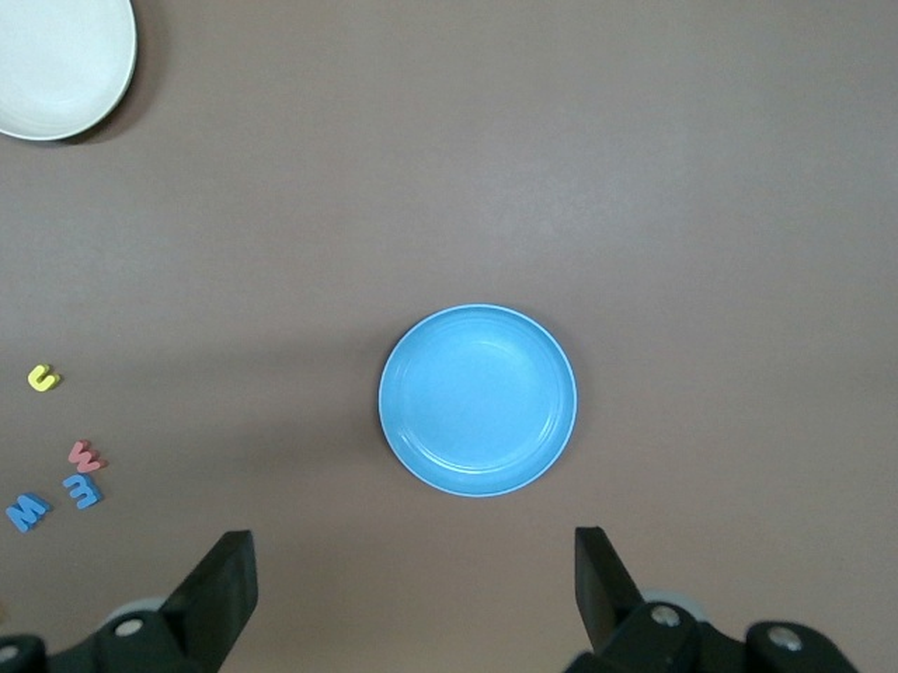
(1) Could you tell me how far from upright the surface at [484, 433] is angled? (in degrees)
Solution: About 88 deg
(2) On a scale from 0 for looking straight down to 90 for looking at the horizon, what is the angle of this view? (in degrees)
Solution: About 8 deg
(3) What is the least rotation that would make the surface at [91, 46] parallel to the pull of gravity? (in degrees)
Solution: About 87 deg
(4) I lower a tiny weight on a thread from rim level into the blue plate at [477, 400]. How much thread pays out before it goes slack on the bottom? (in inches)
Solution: About 0.6 inches
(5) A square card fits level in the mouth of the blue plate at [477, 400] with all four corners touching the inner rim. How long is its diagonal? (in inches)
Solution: About 7.3 inches
